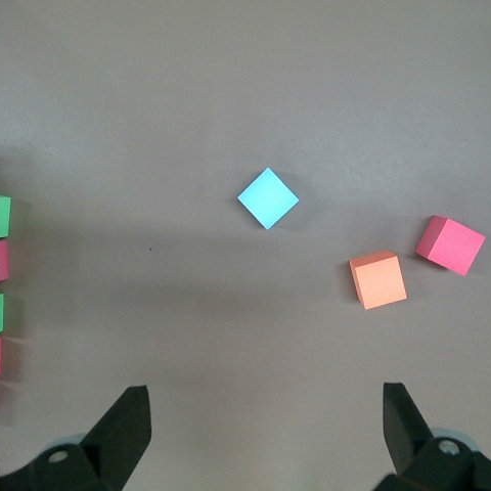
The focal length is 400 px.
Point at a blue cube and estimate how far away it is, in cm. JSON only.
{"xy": [268, 199], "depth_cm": 53.3}
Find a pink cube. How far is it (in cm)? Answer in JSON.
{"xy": [448, 242], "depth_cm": 54.3}
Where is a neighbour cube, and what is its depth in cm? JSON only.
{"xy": [375, 271], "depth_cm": 54.4}
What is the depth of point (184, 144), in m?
0.58
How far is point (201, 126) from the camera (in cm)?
57.4
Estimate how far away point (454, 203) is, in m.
0.59
